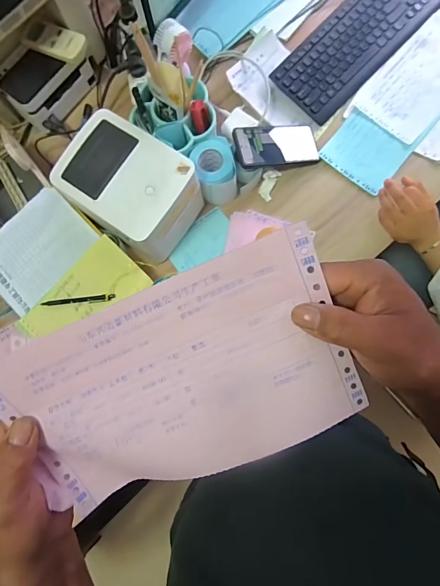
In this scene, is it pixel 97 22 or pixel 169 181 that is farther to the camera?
pixel 97 22

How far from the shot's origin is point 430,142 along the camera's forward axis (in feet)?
2.408

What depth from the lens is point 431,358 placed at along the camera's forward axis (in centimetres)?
22.0

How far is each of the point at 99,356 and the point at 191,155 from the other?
0.513 meters

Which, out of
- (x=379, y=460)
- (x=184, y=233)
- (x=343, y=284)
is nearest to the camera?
(x=343, y=284)

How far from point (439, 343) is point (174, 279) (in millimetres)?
169

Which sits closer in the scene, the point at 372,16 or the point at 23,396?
the point at 23,396

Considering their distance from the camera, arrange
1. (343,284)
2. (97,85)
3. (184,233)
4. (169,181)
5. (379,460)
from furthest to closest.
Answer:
(97,85)
(184,233)
(169,181)
(379,460)
(343,284)

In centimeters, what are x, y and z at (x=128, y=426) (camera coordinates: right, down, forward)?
(-6.5, 9.4, 24.6)

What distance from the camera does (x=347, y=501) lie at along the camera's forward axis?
1.303 feet

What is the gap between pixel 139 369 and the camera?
243 mm

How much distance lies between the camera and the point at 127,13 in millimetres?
779

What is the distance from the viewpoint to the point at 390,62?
772mm

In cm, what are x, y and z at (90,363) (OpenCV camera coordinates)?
(-8.9, 4.8, 24.1)

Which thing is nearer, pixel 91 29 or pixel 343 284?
pixel 343 284

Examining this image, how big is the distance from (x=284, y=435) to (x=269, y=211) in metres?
0.552

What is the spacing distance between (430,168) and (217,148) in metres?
0.420

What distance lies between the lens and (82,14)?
2.385ft

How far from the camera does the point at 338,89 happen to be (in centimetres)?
76.5

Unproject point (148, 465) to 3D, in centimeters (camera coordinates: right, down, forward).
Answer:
(-5.2, 12.7, 25.4)

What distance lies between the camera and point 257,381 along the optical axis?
240 mm

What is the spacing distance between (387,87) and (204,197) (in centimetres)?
43.9

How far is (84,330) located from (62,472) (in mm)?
122
